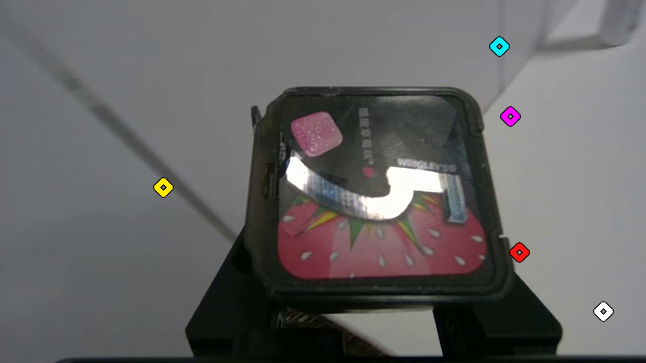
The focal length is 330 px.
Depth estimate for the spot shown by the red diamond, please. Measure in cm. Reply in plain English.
Roughly 32.4cm.
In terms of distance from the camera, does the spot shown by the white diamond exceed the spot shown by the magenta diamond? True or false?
False
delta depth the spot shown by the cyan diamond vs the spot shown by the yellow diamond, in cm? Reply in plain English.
Approximately 14.1cm.
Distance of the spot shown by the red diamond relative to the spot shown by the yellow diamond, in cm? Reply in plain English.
roughly 36.7cm
